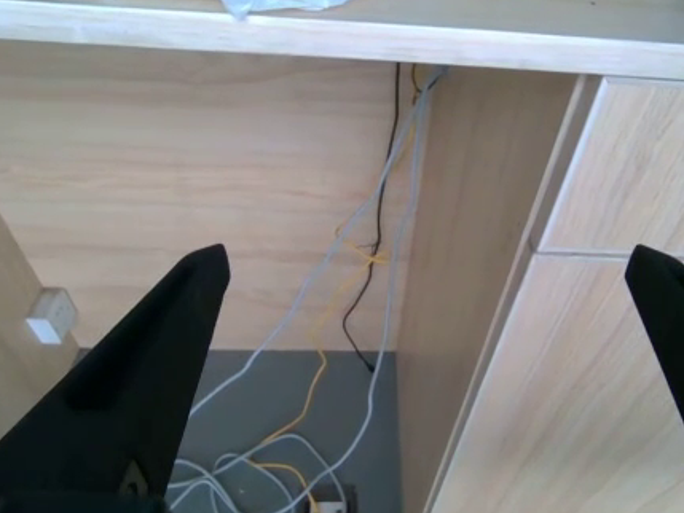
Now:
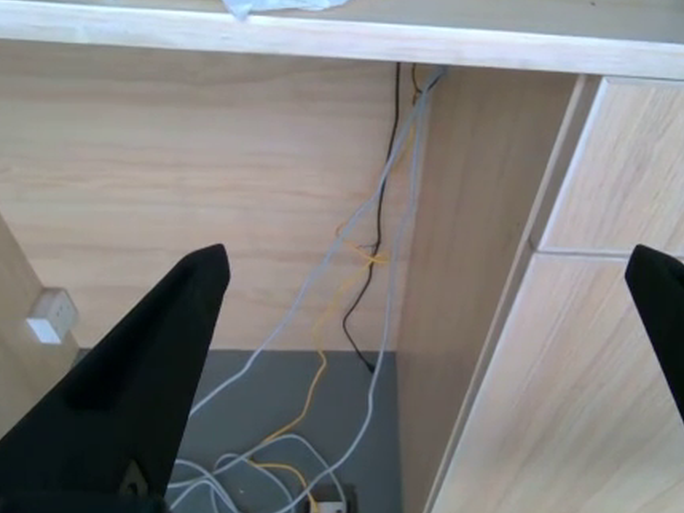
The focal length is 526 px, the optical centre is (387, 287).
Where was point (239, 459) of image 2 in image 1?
[239, 459]
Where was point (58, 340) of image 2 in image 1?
[58, 340]
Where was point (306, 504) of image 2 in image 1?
[306, 504]
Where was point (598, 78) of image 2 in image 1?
[598, 78]
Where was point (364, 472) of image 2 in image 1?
[364, 472]
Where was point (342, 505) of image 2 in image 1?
[341, 505]
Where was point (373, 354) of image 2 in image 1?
[373, 354]
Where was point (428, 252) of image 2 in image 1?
[427, 252]
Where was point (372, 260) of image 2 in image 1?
[371, 260]
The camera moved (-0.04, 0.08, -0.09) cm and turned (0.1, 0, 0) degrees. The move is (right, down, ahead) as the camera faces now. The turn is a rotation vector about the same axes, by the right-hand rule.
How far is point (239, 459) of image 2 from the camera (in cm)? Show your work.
In image 1: (239, 459)
Lens distortion: small
Without the rotation = (239, 459) rotated by (-0.1, 0, 0) degrees = (239, 460)
Shift in y = 460 - 459 = 1 px, too small to triangulate
Depth by eye ~ 102.7 cm
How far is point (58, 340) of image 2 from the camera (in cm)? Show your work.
In image 1: (58, 340)
Lens distortion: small
Without the rotation = (58, 340) rotated by (-0.1, 0, 0) degrees = (58, 341)
Shift in y = 341 - 340 = 1 px, too small to triangulate
Depth by eye ~ 103.0 cm
